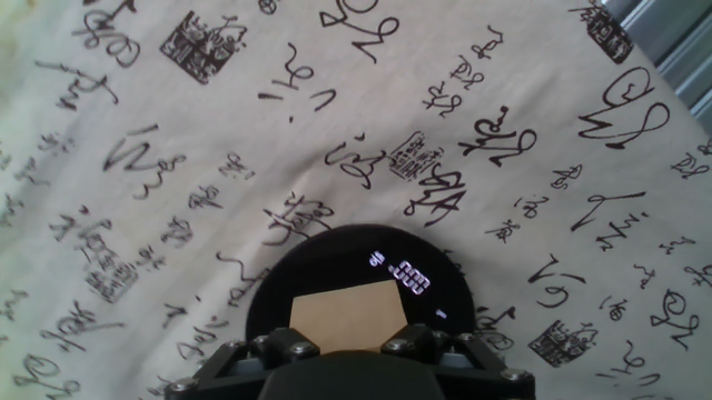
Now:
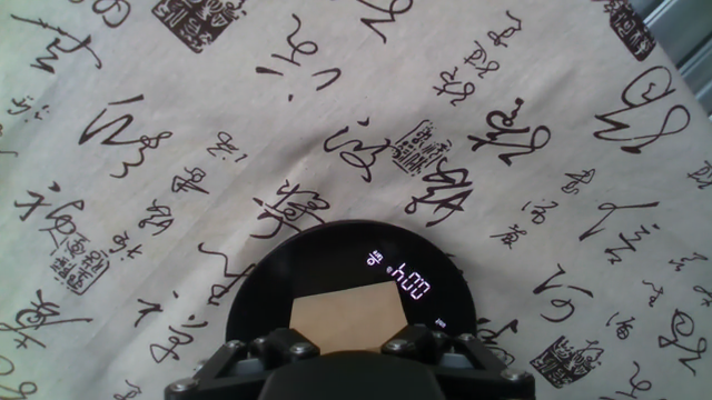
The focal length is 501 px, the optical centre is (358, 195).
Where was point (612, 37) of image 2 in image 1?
[590, 43]
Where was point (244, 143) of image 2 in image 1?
[251, 162]
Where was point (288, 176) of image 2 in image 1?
[294, 188]
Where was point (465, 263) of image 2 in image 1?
[462, 258]
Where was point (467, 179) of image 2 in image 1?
[461, 181]
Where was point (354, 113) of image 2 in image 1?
[350, 130]
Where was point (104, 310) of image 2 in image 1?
[134, 315]
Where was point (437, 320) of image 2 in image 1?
[438, 311]
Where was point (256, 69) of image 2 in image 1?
[258, 95]
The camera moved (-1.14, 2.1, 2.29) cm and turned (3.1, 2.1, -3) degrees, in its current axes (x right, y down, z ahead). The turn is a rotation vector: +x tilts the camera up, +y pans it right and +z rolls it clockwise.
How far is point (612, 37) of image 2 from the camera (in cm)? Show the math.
Same point in image 1: (590, 43)
Lens distortion: small
With the camera's turn undone = (590, 43) rotated by (-3.1, -2.1, 3) degrees = (572, 86)
Shift in y = 86 - 37 = 49 px
Pixels from centre = 86 - 195 = -109 px
Depth = (focal length * move down - pixels from centre * move ahead) / shift = (501 * 2.1 - (-109) * 2.29) / 49 = (1052.1 - (-249.61)) / 49 = 1301.71 / 49 = 26.6 cm
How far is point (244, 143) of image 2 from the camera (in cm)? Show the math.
Same point in image 1: (251, 162)
Lens distortion: small
With the camera's turn undone = (251, 162) rotated by (-3.1, -2.1, 3) degrees = (233, 183)
Shift in y = 183 - 143 = 40 px
Pixels from centre = 183 - 195 = -12 px
Depth = (focal length * move down - pixels from centre * move ahead) / shift = (501 * 2.1 - (-12) * 2.29) / 40 = (1052.1 - (-27.48)) / 40 = 1079.58 / 40 = 27.0 cm
